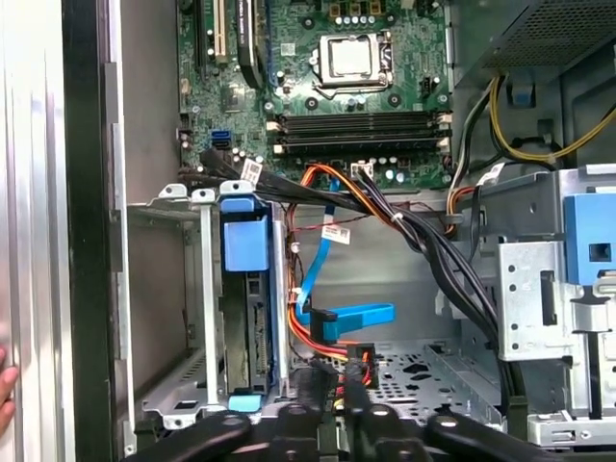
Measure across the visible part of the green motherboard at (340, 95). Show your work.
Physical size ~ 24.4 cm
Opposite edges: (179, 95), (449, 95)
Apparent size = 449 - 179 = 270 px
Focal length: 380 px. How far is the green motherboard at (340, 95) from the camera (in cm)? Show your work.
Distance from the camera = focal length * physical size / apparent size = 380 * 24.4 / 270 = 34.3 cm
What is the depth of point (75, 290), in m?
0.187
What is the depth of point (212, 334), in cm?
20.5
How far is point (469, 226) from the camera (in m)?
0.306
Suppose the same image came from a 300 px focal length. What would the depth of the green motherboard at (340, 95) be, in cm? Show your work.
Distance from the camera = focal length * physical size / apparent size = 300 * 24.4 / 270 = 27.1 cm
